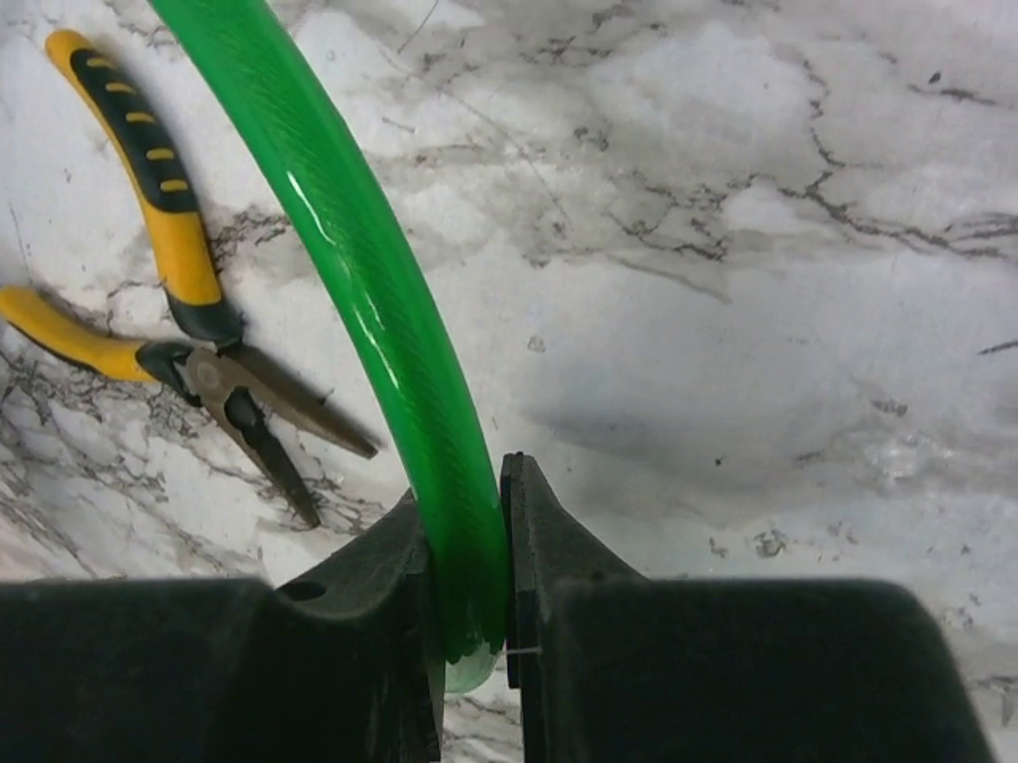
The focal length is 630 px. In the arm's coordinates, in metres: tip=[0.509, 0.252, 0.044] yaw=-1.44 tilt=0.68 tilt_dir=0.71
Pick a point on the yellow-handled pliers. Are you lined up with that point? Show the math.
Yellow-handled pliers: at (217, 380)
Where the gripper would land if lowered vertically: (527, 434)
Error right in the picture ≈ -0.101 m
Error up in the picture ≈ 0.007 m
Picture right, in the arm's axes = (cos(yaw), sin(yaw)) = (cos(-1.44), sin(-1.44)) = (0.130, -0.991)
Picture up, in the arm's axes = (-sin(yaw), cos(yaw)) = (0.991, 0.130)
Move = error right · picture right + error up · picture up = -0.101 · (0.130, -0.991) + 0.007 · (0.991, 0.130) = (-0.006, 0.101) m
Goal = tip + move = (0.509, 0.252) + (-0.006, 0.101) = (0.503, 0.353) m
Distance to move = √((-0.006)² + 0.101²) = 0.101 m
Lined up (within 0.02 m)? 0.101 ≥ 0.02, so no
